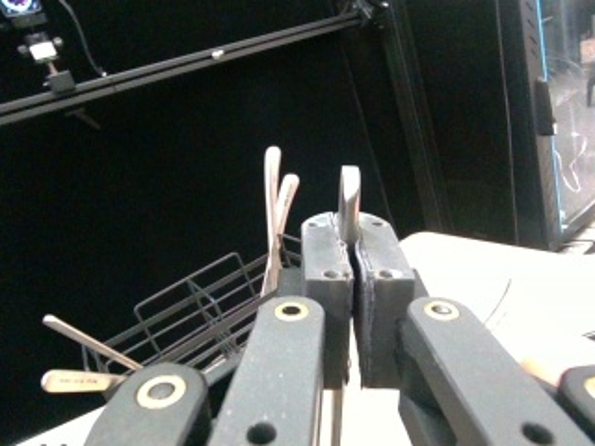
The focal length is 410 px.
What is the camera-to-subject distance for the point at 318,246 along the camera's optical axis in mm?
93

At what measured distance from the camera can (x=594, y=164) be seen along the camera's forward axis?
1607 mm

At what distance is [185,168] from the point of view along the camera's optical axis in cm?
114.5

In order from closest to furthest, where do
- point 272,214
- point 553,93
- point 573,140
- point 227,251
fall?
point 272,214 → point 227,251 → point 553,93 → point 573,140

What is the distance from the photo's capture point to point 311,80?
50.43 inches

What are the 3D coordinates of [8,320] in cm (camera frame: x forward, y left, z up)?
(98.6, 69.6, -23.6)

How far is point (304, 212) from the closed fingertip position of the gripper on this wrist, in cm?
122.7

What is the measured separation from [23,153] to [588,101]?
6.167 feet

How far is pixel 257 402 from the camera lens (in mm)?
52

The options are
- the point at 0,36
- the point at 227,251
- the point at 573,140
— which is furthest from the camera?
the point at 573,140

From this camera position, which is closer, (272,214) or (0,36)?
(272,214)

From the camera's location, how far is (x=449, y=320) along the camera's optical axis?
68 mm

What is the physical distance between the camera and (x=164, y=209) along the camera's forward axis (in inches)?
44.70

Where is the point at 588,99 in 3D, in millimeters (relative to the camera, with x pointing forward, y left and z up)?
(1515, -1125, 478)

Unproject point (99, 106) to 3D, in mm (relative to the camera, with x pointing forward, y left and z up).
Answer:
(1019, 494, 291)

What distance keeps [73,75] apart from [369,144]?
916 mm

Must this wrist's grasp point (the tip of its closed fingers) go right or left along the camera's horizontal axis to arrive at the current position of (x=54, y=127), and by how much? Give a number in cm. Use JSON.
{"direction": "left", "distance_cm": 59.4}

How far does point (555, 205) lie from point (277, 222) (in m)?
1.38

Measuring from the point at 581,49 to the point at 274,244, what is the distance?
5.299 feet

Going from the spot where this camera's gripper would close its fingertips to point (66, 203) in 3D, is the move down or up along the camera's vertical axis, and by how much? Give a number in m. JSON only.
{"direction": "up", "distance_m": 0.055}

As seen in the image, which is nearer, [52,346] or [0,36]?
[0,36]

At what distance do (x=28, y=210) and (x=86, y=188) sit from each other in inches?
5.33

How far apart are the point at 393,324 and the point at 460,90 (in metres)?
1.40

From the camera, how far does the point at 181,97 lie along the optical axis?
1.10 m

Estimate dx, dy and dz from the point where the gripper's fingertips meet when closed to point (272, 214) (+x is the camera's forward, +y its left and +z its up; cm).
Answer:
(31.7, 3.8, 1.5)

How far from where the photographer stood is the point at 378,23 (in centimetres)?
135.2
